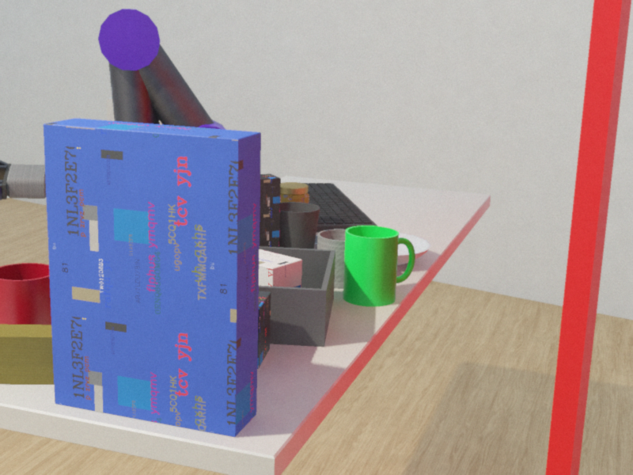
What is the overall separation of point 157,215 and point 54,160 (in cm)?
12.2

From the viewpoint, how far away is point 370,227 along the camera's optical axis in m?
1.365

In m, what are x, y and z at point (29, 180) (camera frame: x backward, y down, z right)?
(-1.369, -0.087, -0.433)

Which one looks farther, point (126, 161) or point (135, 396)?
point (135, 396)

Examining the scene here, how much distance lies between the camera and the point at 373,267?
1302mm

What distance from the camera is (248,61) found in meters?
4.861

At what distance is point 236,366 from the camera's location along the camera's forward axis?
88.6 cm

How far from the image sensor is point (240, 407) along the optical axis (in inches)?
35.76

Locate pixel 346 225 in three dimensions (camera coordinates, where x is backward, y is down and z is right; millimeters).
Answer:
(-1753, -24, 57)

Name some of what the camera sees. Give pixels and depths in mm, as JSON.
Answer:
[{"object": "mug", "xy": [373, 265], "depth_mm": 1301}]

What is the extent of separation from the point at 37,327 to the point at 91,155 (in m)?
0.252

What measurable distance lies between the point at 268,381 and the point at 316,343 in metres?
0.127

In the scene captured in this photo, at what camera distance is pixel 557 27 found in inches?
155.99

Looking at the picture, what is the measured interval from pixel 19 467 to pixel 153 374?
1876mm

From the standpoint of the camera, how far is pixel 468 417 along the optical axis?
2.999 metres

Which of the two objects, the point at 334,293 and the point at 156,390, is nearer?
the point at 156,390

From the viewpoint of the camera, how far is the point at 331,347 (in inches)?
45.42

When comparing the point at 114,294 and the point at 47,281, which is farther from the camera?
the point at 47,281
